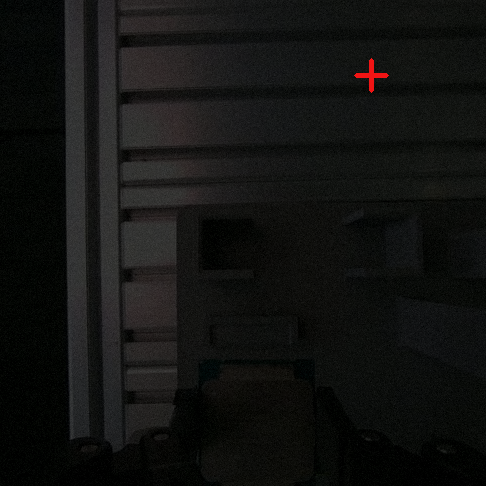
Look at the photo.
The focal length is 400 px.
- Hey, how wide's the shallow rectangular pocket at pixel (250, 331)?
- About 20 millimeters
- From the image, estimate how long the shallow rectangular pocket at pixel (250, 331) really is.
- About 57 millimeters
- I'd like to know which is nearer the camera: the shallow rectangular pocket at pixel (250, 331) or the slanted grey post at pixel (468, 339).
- The slanted grey post
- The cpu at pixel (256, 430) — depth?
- About 149 millimeters
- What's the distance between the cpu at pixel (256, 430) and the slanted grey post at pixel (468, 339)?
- About 107 millimeters
